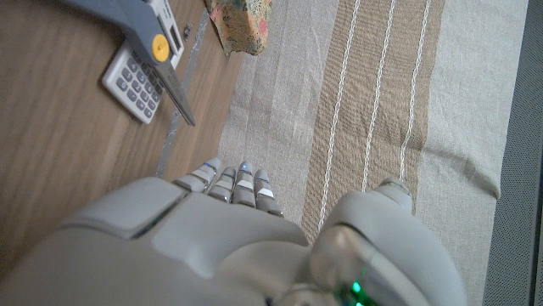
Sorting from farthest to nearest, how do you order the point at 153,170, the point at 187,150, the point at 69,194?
the point at 187,150
the point at 153,170
the point at 69,194

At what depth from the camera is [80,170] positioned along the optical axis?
12.3cm

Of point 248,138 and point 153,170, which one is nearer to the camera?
point 153,170

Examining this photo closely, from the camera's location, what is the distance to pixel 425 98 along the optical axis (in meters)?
0.557

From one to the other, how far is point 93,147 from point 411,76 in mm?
717

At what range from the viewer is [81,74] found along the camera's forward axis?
109 mm

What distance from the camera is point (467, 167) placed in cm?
55.1

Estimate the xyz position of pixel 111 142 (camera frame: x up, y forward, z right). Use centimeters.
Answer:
(1.2, 14.3, -12.4)

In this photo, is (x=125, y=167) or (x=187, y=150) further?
(x=187, y=150)

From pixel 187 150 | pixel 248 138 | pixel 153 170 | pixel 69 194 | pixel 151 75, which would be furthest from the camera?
pixel 248 138

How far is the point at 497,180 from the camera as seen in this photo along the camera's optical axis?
55.1 centimetres

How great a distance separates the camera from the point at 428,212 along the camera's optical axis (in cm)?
54.0

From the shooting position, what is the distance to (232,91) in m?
0.494

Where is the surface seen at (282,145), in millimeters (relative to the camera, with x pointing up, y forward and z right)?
(34, 514, 18)

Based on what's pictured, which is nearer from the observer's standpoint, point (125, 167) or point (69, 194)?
point (69, 194)

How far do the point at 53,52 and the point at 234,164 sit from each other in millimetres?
411

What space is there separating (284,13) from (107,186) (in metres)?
0.585

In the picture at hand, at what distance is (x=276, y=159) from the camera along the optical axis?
511 millimetres

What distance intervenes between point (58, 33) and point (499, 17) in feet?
3.358

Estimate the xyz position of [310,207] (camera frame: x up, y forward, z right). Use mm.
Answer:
(-120, 508, 94)

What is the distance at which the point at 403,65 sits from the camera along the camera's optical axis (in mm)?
559

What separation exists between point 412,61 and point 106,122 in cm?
72.4

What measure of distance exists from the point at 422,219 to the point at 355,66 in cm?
44.6
